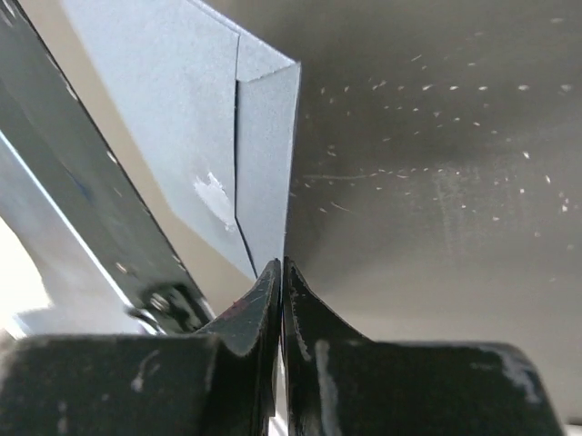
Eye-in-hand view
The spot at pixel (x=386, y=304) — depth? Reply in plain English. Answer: It's about 24.7 centimetres away.
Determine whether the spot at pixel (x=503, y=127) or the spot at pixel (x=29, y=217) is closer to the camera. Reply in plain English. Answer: It looks like the spot at pixel (x=503, y=127) is nearer.
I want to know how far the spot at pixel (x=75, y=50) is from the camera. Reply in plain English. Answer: Somewhere near 24.3 centimetres.
